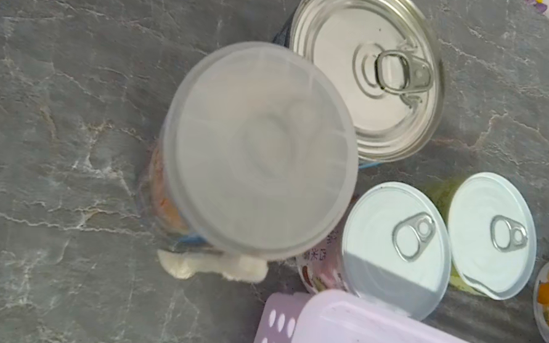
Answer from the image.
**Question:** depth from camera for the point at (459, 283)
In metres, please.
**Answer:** Its depth is about 0.262 m.

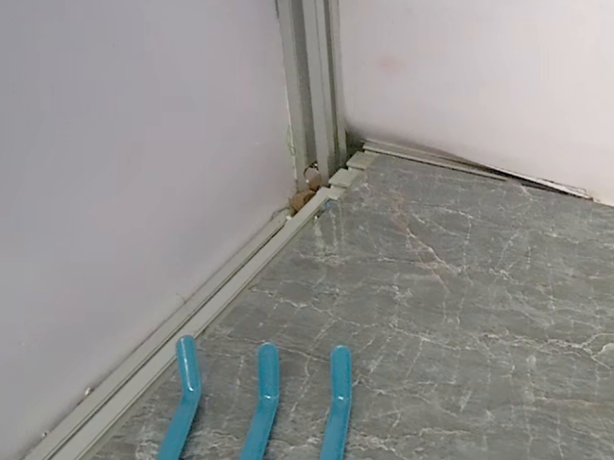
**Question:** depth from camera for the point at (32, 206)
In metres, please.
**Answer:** Its depth is about 0.335 m.

